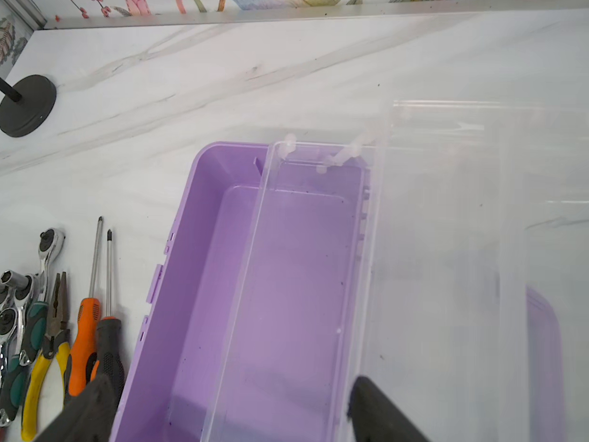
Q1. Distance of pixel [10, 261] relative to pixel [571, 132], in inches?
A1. About 24.8 in, straight-line.

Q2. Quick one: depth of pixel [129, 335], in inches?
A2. That's 12.3 in.

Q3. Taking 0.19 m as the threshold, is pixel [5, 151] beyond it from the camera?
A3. yes

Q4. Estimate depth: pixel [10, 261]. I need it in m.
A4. About 0.365 m from the camera.

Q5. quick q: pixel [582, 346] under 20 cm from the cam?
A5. no

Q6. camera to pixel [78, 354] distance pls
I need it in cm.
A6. Around 28.4 cm.

